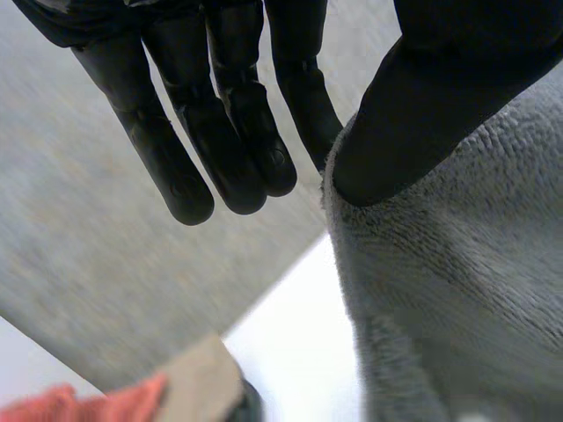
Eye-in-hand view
the depth at the point at [74, 344]?
(a) 0.334 metres
(b) 0.650 metres
Answer: (b)
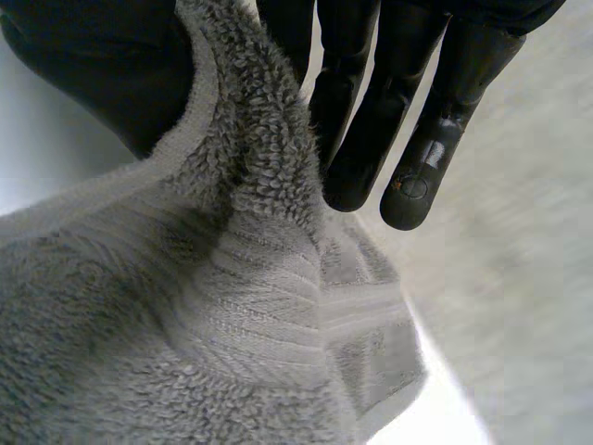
the depth at the point at [435, 259]?
(a) 0.276 metres
(b) 0.080 metres
(c) 0.514 metres
(d) 0.148 metres
Answer: (c)
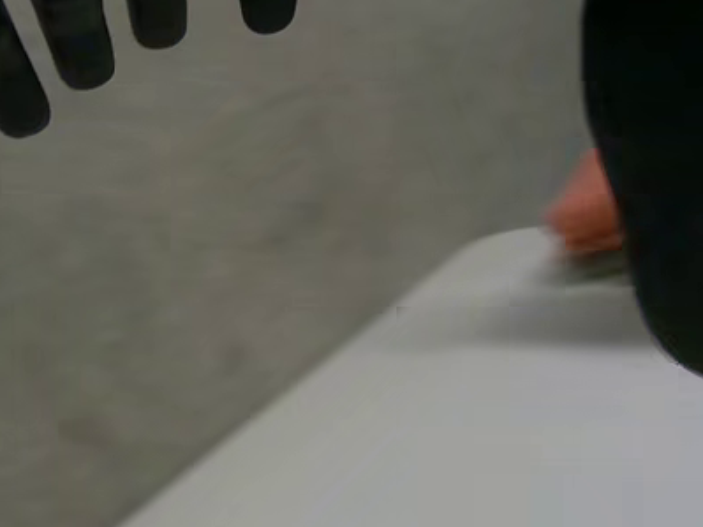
the depth at the point at [92, 194]?
(a) 0.660 metres
(b) 4.910 metres
(c) 2.515 metres
(d) 1.288 metres
Answer: (a)
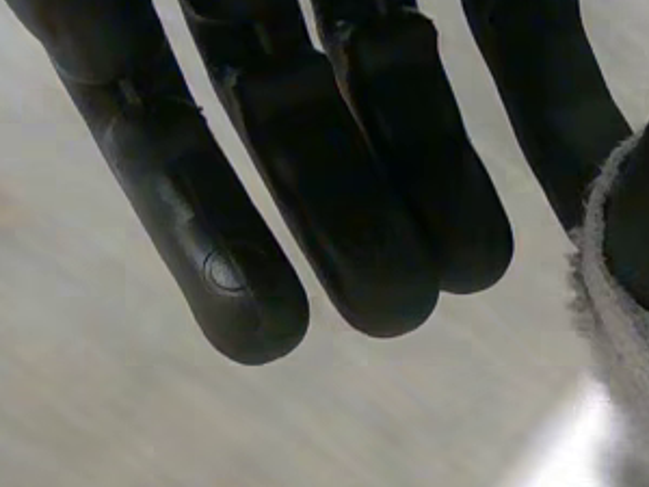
the depth at the point at [184, 459]?
(a) 1.281 metres
(b) 0.603 metres
Answer: (b)
